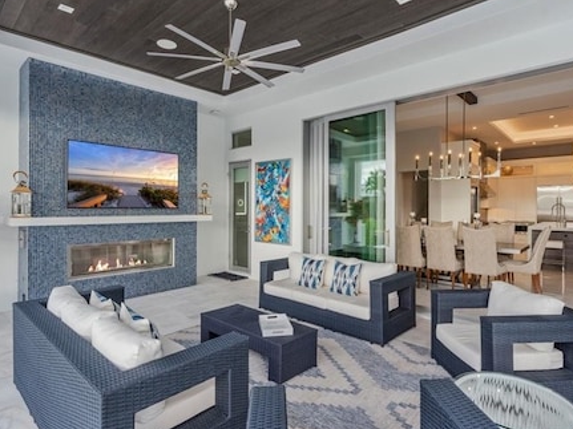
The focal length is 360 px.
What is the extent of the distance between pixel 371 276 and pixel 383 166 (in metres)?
1.70

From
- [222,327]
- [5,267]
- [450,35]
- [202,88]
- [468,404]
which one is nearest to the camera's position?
[468,404]

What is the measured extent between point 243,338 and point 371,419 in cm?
101

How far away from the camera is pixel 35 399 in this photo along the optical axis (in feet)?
7.35

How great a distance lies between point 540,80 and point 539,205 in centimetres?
542

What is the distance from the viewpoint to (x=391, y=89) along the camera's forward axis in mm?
4626

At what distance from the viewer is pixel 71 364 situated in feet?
5.52

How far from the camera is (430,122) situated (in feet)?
25.1

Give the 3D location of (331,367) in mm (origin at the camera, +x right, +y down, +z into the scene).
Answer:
(376, 1263, 3010)

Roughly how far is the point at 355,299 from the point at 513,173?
8.70 m

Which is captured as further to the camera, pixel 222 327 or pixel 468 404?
pixel 222 327

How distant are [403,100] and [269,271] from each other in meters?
2.83

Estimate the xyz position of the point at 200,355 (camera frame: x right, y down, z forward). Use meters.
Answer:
(-0.43, 0.70, 1.83)

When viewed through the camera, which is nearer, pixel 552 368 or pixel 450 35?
pixel 552 368

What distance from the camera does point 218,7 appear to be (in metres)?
3.35

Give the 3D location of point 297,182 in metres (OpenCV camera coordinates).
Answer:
(0.18, -0.53, 5.87)

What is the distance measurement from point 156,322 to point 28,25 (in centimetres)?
345

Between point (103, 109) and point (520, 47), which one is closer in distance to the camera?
point (520, 47)

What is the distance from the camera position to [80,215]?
4.99m

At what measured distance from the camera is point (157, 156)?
5761 mm

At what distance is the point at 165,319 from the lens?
433 centimetres

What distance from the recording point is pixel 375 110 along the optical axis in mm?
4964

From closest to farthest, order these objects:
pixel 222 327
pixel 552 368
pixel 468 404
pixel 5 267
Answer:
pixel 468 404 → pixel 552 368 → pixel 222 327 → pixel 5 267
